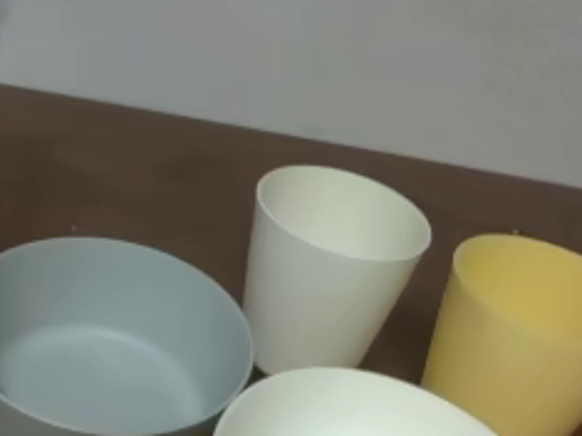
Comparing the spot at pixel (132,196) with the spot at pixel (330,335), the object at greater depth is the spot at pixel (132,196).
Judging by eye, the spot at pixel (92,63) is 58.8 cm from the camera.
Measured from the camera, the spot at pixel (395,246) is 38.1 cm away.
The camera sees the spot at pixel (305,414) at a depth of 32.2 cm.
For the spot at pixel (526,63) versus the spot at pixel (412,216), closer to the camera is the spot at pixel (412,216).
The vector from the spot at pixel (132,196) to the spot at pixel (305,414) has a length of 22.2 cm.
